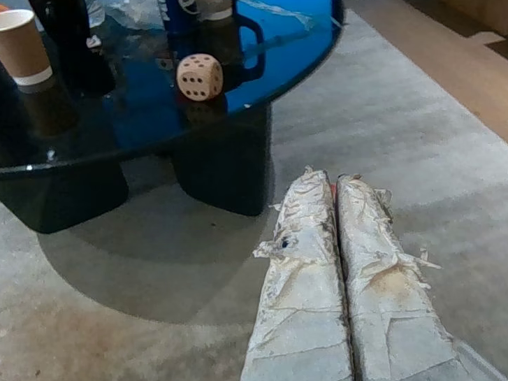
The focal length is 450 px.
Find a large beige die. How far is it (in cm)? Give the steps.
Location: (200, 72)
Opposite edges: (199, 54), (199, 101)
Size in pixels = 101 - 54 = 47 px
Real size ~ 6.5 cm
Distance = focal length * real size / size in pixels = 450 * 6.5 / 47 = 62.2 cm
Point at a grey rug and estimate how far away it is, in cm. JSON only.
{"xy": [70, 331], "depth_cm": 88.2}
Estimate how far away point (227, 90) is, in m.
0.67
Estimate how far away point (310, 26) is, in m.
0.81
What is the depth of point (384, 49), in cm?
166.9
